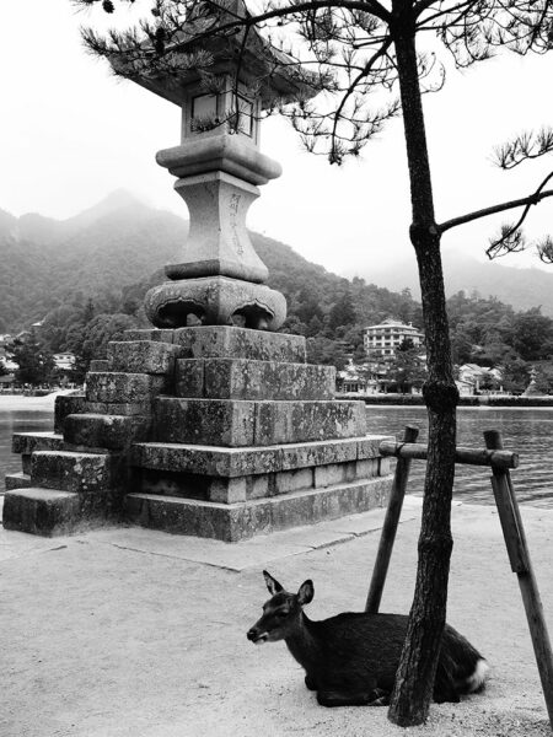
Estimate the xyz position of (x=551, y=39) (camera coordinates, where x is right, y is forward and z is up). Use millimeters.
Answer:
(1200, 2977, 1436)

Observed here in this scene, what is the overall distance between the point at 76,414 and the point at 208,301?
1578 mm

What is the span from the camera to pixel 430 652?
2428 mm

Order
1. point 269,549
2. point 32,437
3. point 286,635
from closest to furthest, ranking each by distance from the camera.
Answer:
point 286,635, point 269,549, point 32,437

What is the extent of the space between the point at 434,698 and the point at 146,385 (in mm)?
4040

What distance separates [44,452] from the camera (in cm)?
584

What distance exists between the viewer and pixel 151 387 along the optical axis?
20.1ft

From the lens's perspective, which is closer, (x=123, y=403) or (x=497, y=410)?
(x=123, y=403)

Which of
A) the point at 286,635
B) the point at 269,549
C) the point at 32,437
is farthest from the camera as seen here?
the point at 32,437

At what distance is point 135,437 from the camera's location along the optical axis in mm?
5953

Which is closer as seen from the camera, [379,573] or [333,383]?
[379,573]

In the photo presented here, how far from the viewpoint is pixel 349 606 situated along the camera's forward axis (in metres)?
3.98

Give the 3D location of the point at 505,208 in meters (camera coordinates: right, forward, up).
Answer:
(0.89, 2.63, 0.62)

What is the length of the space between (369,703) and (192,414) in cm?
356

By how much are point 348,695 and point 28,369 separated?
81845mm

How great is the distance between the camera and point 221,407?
5672 millimetres

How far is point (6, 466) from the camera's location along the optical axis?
41.8ft

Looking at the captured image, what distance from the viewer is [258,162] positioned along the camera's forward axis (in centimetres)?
686

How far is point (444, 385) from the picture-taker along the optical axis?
2527mm

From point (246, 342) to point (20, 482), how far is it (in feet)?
8.23

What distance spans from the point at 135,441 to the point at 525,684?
3910 millimetres

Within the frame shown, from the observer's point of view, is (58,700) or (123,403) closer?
(58,700)

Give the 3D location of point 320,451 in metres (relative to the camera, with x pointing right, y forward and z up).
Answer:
(0.41, 6.34, -0.77)
